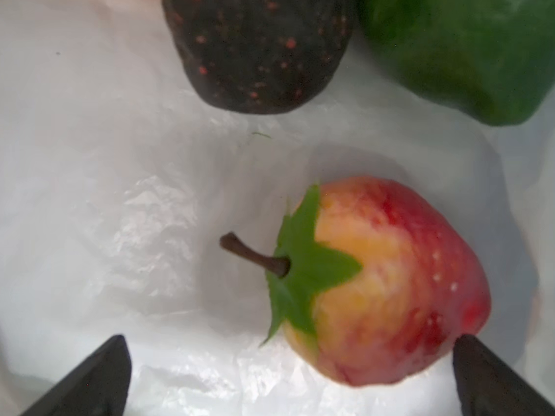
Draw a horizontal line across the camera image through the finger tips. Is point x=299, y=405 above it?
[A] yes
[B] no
B
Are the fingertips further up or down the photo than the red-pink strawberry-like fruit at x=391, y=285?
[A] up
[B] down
B
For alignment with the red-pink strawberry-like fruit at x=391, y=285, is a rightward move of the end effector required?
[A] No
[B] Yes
B
